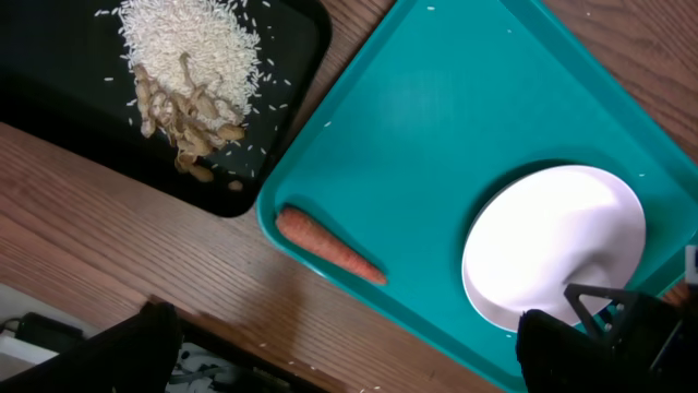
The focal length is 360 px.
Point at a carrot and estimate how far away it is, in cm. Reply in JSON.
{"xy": [301, 229], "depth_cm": 32.0}
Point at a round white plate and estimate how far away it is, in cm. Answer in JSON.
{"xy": [556, 236], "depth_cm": 36.2}
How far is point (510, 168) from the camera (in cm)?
33.9
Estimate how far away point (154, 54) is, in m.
0.284
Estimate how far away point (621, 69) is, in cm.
31.5
